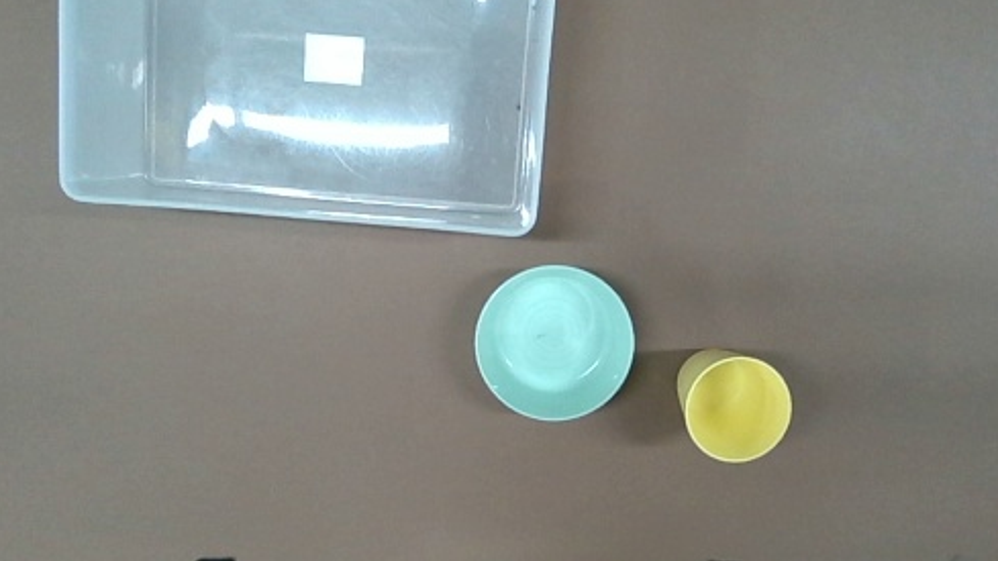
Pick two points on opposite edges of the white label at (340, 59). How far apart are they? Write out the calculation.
True size ≈ 4.4 cm
Edges: (305, 57), (362, 61)
Size in the image = √((362 - 305)² + (61 - 57)²) = 57 px
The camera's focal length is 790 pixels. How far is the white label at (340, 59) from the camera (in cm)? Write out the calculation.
Depth = focal length · true size / size in the image = 790 · 4.4 / 57 = 61.0 cm
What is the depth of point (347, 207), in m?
0.619
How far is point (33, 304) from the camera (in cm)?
63.5
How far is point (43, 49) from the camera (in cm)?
60.5
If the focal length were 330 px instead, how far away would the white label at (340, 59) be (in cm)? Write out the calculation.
Depth = focal length · true size / size in the image = 330 · 4.4 / 57 = 25.5 cm
